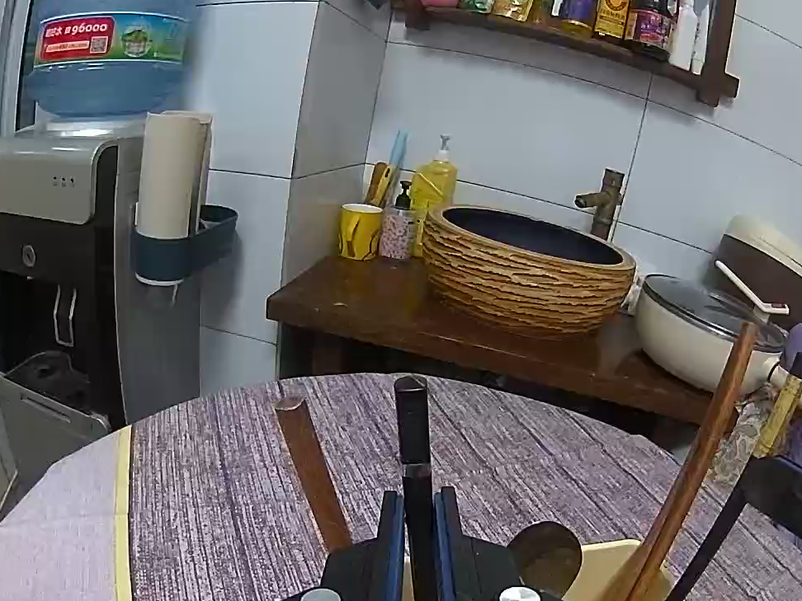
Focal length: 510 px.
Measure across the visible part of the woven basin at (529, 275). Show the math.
Physical size ≈ 33.6 cm
Opposite edges: (423, 246), (621, 302)
Size in pixels = √((621 − 423)² + (302 − 246)²) = 206 px
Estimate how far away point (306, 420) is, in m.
0.119
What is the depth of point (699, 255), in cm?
104.1
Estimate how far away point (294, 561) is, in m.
0.346
